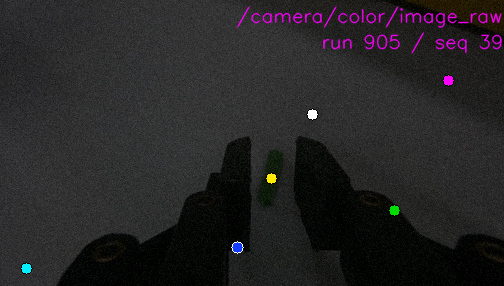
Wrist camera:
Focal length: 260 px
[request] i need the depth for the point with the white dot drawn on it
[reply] About 13.2 centimetres
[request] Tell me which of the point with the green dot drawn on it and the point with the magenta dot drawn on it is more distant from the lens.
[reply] The point with the magenta dot drawn on it
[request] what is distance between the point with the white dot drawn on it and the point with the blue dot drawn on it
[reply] About 7.9 centimetres
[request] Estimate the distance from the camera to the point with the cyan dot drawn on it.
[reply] About 11.1 centimetres
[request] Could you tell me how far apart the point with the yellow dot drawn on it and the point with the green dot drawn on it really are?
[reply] About 5.9 centimetres
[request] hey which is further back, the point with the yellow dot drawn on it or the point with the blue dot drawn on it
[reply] The point with the yellow dot drawn on it
